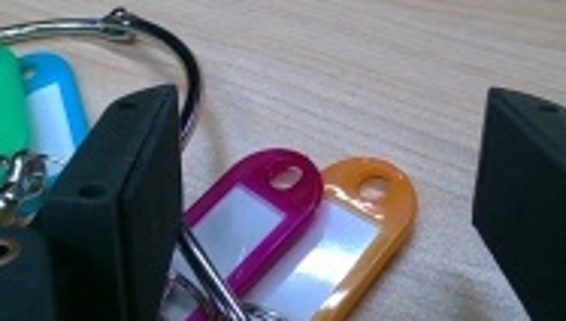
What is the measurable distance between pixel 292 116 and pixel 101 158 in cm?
6.9

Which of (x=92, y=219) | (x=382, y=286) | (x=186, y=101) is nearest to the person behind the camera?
(x=92, y=219)

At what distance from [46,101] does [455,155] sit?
0.299 ft

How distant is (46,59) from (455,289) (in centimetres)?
10.7

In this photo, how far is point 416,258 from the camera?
12.2 centimetres

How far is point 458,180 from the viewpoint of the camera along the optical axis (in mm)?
130

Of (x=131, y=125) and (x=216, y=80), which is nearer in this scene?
(x=131, y=125)

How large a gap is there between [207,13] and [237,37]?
0.012 meters

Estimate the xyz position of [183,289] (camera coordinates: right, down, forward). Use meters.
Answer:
(-0.017, 0.022, 0.113)

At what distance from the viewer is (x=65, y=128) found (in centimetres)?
14.4

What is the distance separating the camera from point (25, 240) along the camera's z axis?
69mm

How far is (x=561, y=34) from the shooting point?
0.148 m

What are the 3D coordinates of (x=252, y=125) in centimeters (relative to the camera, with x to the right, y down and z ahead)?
(-0.7, -0.8, 14.3)

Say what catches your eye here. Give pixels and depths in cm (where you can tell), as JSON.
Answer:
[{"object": "magenta tag", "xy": [252, 213], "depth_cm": 12.4}, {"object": "orange tag", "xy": [334, 246], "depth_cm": 12.0}, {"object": "metal ring", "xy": [125, 25]}]

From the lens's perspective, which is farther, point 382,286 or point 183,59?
point 183,59

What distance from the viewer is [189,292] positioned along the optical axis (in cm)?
11.1

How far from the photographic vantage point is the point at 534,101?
9.5 cm

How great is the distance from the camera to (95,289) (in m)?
0.073
